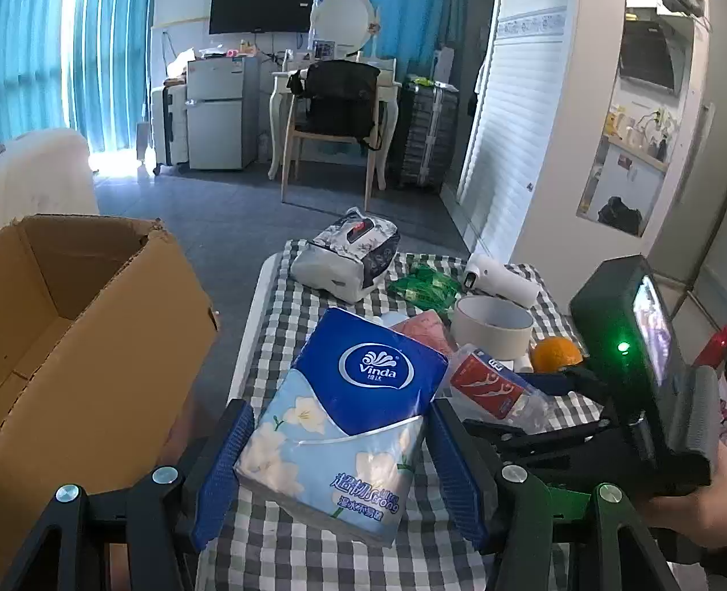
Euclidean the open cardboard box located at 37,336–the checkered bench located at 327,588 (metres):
0.418
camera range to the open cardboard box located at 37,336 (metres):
0.287
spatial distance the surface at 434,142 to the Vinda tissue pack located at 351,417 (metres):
2.200
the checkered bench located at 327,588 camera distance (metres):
0.150
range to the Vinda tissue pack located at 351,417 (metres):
0.101
